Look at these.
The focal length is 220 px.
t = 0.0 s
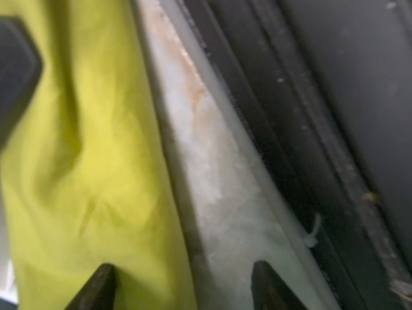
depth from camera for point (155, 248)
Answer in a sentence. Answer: The distance between the camera and point (155, 248) comes out to 8.5 centimeters.
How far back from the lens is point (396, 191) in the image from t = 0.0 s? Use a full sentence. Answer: Along the camera's viewing axis, point (396, 191) in the image from t = 0.0 s is 7.8 centimeters out.
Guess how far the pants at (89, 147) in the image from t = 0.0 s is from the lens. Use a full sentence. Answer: The distance from the camera to the pants at (89, 147) in the image from t = 0.0 s is 7.4 centimeters.
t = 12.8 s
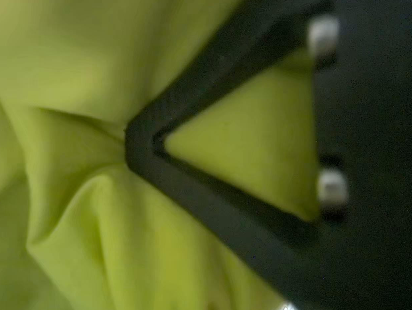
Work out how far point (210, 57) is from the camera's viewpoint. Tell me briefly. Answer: Point (210, 57) is at a depth of 6.2 centimeters.
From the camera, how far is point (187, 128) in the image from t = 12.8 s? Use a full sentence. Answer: Seen from the camera, point (187, 128) in the image from t = 12.8 s lies at a depth of 7.8 centimeters.
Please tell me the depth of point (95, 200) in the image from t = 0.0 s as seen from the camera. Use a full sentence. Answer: The range from the camera to point (95, 200) in the image from t = 0.0 s is 7.8 centimeters.
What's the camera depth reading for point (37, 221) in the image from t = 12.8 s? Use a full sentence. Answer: Along the camera's viewing axis, point (37, 221) in the image from t = 12.8 s is 7.7 centimeters out.
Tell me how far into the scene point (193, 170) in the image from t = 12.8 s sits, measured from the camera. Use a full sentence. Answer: The range from the camera to point (193, 170) in the image from t = 12.8 s is 7.5 centimeters.
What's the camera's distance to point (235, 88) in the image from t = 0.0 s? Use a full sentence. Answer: From where the picture was taken, point (235, 88) in the image from t = 0.0 s is about 8.6 centimeters away.
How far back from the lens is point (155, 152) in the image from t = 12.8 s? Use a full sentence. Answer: Looking through the camera, point (155, 152) in the image from t = 12.8 s is about 7.8 centimeters away.
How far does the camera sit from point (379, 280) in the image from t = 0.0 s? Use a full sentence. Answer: Point (379, 280) in the image from t = 0.0 s appears at a camera distance of 9.3 centimeters.
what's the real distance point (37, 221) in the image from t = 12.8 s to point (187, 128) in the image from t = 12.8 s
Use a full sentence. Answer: Point (37, 221) in the image from t = 12.8 s and point (187, 128) in the image from t = 12.8 s sit about 6.4 centimeters from each other.
